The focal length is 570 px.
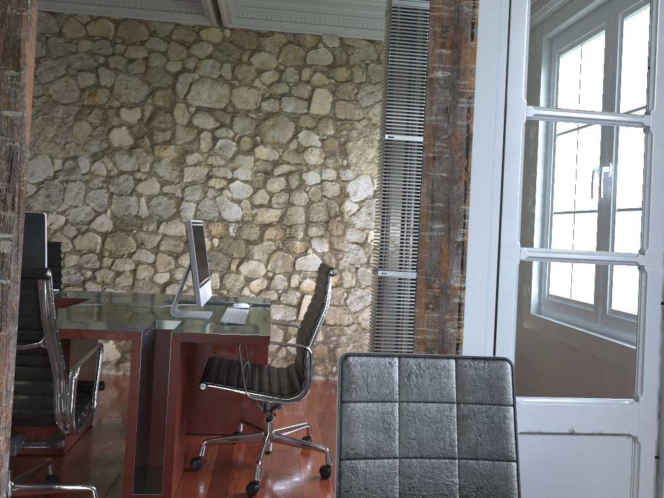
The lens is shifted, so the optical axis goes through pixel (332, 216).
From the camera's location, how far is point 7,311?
1.65 m

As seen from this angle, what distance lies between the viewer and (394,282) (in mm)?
1705

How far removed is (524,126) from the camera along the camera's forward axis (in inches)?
68.9

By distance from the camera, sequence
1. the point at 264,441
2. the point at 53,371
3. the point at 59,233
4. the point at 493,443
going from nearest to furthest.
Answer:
the point at 493,443
the point at 53,371
the point at 264,441
the point at 59,233

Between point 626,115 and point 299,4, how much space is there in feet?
10.8

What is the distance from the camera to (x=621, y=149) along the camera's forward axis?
1781 mm

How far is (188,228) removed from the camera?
2707 millimetres

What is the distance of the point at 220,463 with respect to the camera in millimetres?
2900

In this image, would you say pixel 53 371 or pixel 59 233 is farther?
pixel 59 233

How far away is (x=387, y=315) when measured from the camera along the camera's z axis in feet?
5.50

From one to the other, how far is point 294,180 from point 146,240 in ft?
4.12

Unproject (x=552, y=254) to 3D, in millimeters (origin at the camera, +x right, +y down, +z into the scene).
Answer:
(666, 114, 1737)

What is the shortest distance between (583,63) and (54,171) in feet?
13.0

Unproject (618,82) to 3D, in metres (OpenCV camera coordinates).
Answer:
(0.89, -0.42, 1.78)

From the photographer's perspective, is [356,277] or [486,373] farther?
[356,277]

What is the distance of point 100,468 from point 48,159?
2.57 meters

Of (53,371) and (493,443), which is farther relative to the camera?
(53,371)

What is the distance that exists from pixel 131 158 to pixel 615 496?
12.7ft

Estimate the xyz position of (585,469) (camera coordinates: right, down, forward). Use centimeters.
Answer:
(78, 77, 175)

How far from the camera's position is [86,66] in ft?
14.7

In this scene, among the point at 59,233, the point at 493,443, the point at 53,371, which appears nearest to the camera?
the point at 493,443

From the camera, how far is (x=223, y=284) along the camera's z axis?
455 cm

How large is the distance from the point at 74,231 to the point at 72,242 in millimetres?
81
